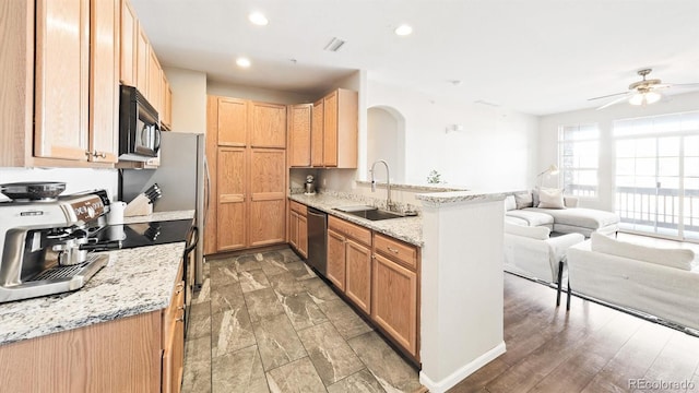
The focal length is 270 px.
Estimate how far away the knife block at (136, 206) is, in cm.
256.6
